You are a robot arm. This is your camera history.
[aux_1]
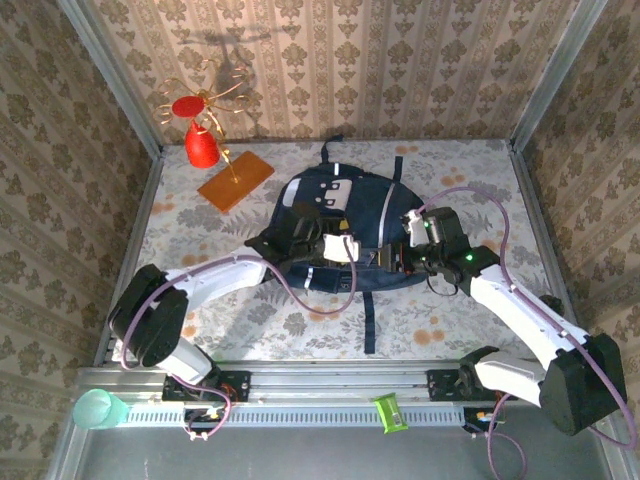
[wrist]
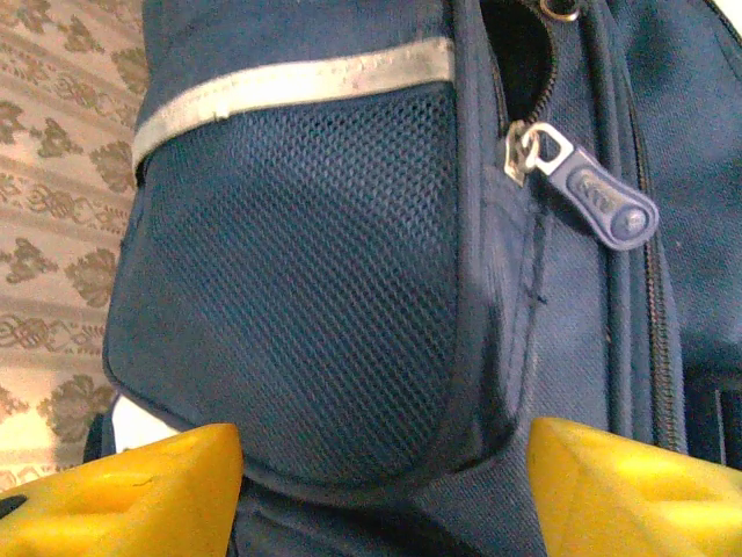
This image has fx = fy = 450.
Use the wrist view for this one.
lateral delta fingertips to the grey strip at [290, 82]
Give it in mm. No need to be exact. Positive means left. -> 22
